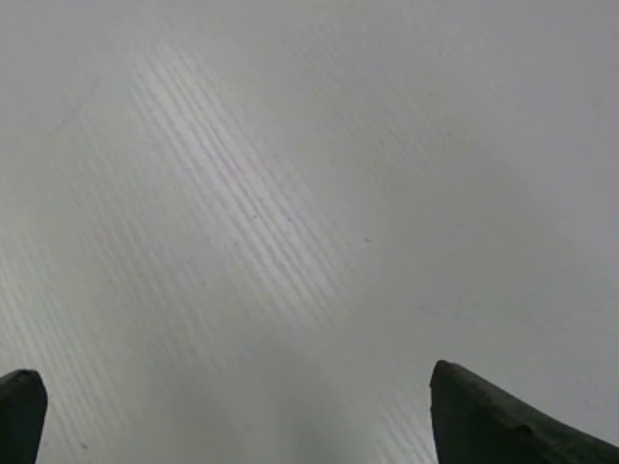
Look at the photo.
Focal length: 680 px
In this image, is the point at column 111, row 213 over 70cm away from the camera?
Nope.
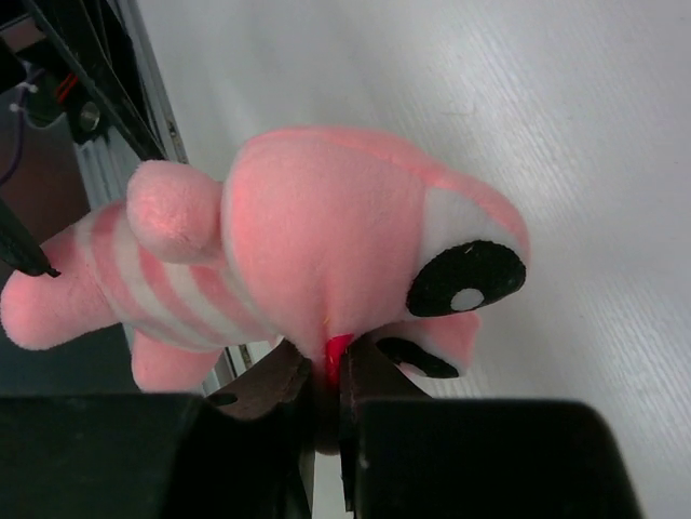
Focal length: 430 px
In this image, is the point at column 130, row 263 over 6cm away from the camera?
Yep.
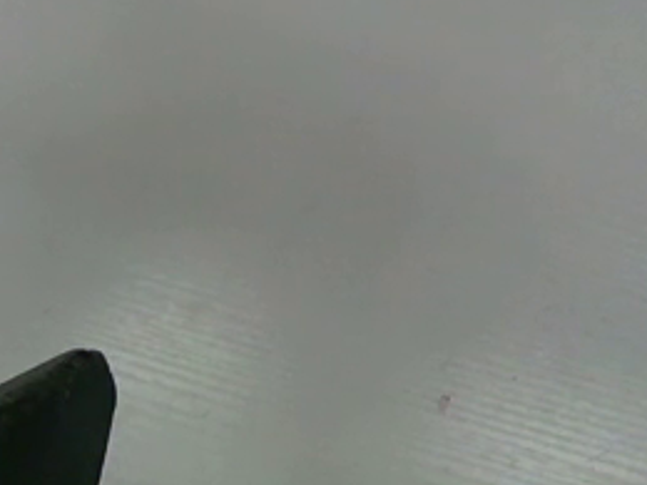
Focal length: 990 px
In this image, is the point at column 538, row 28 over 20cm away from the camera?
Yep.
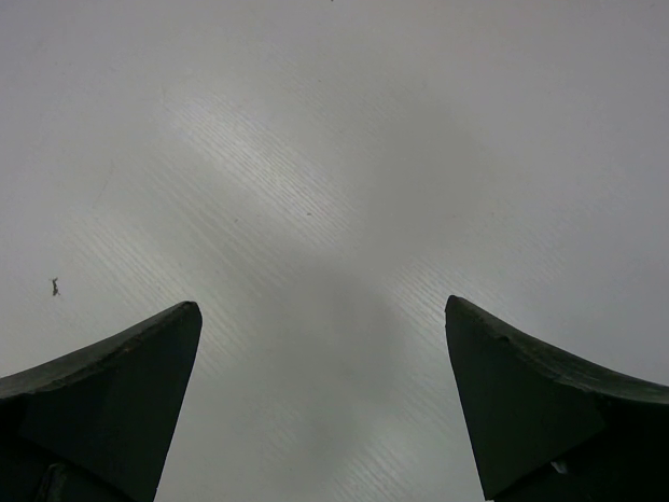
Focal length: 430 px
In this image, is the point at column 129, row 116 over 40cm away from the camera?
Nope.
